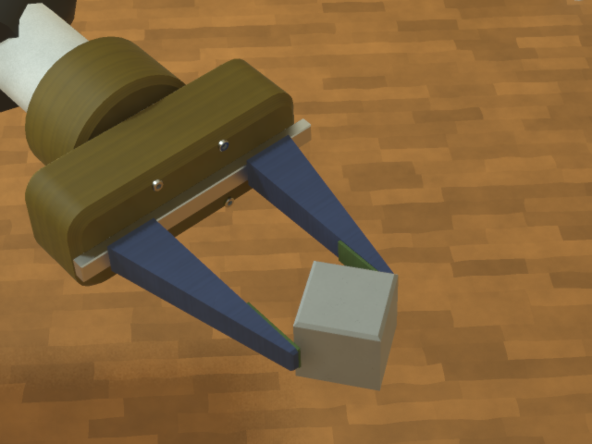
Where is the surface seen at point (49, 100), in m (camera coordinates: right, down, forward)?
(-0.104, -0.051, 0.604)

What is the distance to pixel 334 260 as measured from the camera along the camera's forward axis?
5.335ft

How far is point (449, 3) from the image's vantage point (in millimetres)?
2032

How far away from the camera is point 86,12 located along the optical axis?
2006 mm

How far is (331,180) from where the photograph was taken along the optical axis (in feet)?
5.68

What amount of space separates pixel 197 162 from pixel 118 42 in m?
0.07

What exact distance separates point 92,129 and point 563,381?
0.99 meters

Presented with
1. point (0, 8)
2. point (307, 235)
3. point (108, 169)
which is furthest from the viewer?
point (307, 235)

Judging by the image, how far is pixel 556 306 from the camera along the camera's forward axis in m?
1.57

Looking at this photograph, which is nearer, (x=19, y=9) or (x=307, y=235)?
(x=19, y=9)

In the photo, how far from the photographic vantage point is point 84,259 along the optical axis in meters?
0.57

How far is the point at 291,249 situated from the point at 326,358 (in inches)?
43.40

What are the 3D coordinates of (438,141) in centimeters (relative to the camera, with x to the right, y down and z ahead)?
(17.8, -10.0, 179.2)

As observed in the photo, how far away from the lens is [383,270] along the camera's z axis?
21.94 inches

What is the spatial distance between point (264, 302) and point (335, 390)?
5.86 inches

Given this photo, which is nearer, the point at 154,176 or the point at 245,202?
the point at 154,176

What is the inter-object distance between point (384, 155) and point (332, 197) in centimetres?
119.2

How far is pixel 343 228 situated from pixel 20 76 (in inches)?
6.57

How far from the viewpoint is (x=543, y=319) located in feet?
5.11

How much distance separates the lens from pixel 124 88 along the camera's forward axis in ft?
1.95

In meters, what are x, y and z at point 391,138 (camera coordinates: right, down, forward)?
(0.120, -0.105, 1.796)

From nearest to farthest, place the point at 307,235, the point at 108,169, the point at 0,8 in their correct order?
the point at 108,169 < the point at 0,8 < the point at 307,235
